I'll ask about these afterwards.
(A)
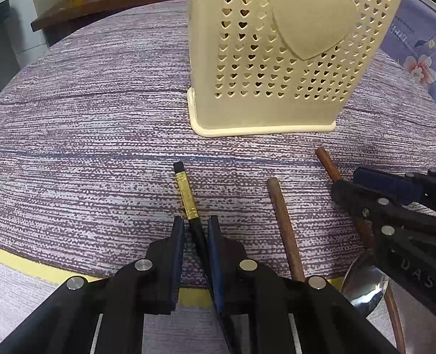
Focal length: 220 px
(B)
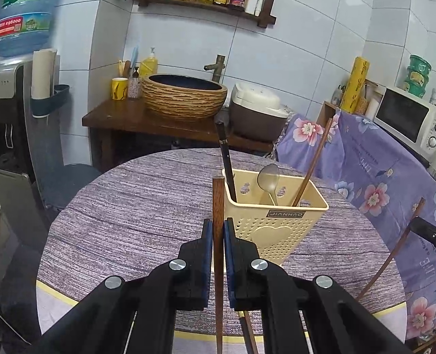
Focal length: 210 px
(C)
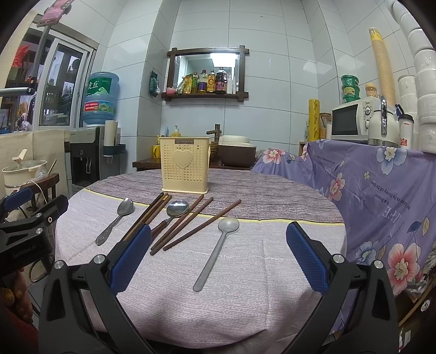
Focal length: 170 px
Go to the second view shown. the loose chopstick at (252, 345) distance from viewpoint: 0.213 m
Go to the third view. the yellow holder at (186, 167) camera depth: 0.452 m
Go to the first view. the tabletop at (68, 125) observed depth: 0.163 m
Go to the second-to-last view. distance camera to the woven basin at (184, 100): 0.733 m
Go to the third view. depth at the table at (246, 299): 0.129 m
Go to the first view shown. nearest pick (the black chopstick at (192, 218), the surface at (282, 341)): the surface at (282, 341)
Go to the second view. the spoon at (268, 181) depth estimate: 0.277 m
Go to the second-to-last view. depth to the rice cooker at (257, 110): 0.721 m
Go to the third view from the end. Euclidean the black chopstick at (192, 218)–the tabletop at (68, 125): 0.140 m
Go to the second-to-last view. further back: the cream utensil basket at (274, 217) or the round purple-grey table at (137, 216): the round purple-grey table
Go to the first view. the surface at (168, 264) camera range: 0.084 m
